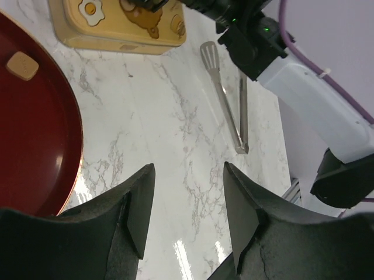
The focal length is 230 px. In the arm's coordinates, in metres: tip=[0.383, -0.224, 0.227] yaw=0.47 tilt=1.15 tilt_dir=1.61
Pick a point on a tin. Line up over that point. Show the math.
Tin: at (105, 29)
Spot straight below the gripper: (78, 166)
Offset right in the picture ≈ 0.003 m
Offset up in the picture ≈ 0.168 m
Picture right, in the arm's axes = (cos(yaw), sin(yaw)) = (cos(0.47), sin(0.47)) = (0.892, 0.453)
Picture up, in the arm's axes = (-sin(yaw), cos(yaw)) = (-0.453, 0.892)
Move = offset right * picture right + offset up * picture up = 0.003 * (0.892, 0.453) + 0.168 * (-0.453, 0.892) = (-0.073, 0.151) m
Goal = tip + move = (0.383, -0.224) + (-0.073, 0.151) = (0.310, -0.073) m
Distance to move = sqrt((-0.073)^2 + 0.151^2) = 0.168 m
Lined up before moving (within 0.02 m)? 0.168 >= 0.02, so no
